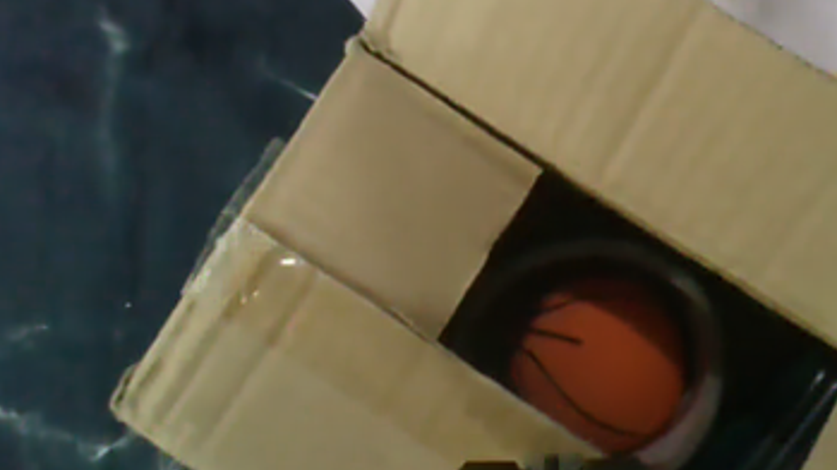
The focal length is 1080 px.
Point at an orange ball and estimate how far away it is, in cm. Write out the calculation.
Pixel: (600, 358)
Edge pixels: (537, 313), (679, 407)
Size in pixels = sqrt((679 - 537)^2 + (407 - 313)^2) = 170 px
Physical size: about 5.4 cm
Depth = focal length * physical size / size in pixels = 1080 * 5.4 / 170 = 34.3 cm
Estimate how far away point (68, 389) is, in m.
0.404
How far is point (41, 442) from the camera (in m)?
0.403
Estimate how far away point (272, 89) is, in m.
0.406
